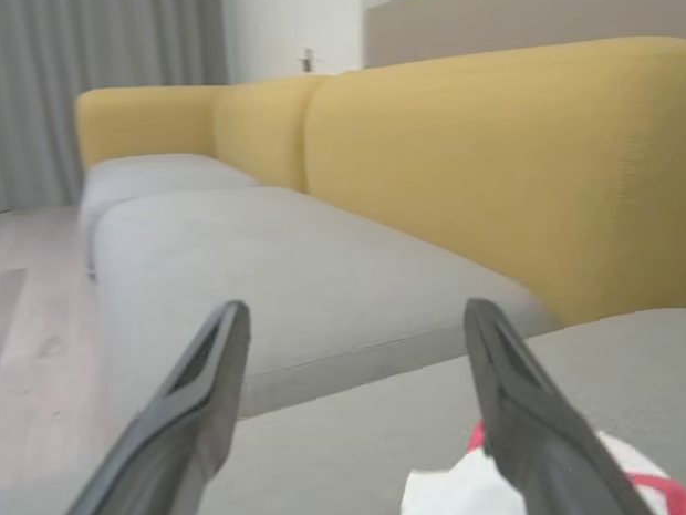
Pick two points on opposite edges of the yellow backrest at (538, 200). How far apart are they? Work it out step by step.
Actual size ≈ 41.6 cm
Edges: (523, 50), (549, 308)
Size in the image = √((549 − 523)² + (308 − 50)²) = 259 px
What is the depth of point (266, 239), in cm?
93.4
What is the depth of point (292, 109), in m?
1.696
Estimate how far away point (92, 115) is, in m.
2.510
